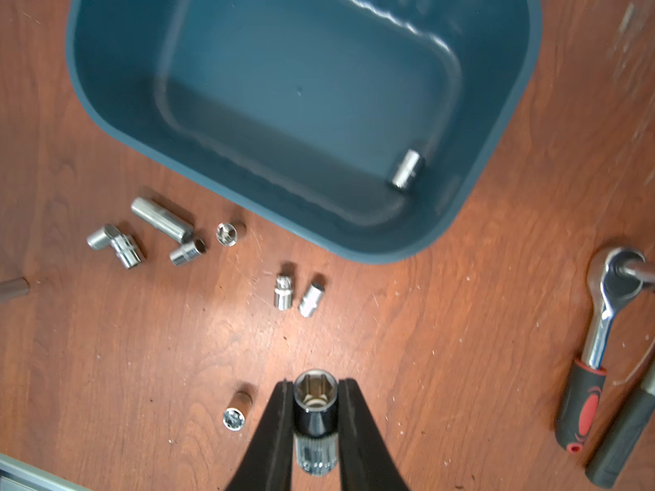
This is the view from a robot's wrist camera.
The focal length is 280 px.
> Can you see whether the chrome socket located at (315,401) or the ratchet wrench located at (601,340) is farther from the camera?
I think the ratchet wrench.
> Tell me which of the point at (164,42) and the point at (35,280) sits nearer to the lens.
The point at (164,42) is closer.
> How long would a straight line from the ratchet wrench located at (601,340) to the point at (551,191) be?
It comes to 10.8 cm.
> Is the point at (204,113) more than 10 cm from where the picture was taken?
yes
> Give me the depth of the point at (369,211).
Its depth is about 21.5 cm.
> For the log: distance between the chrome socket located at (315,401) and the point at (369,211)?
They're about 15.0 cm apart.
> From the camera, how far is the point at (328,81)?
20.5 cm or so.
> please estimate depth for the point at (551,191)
20.9 cm from the camera.
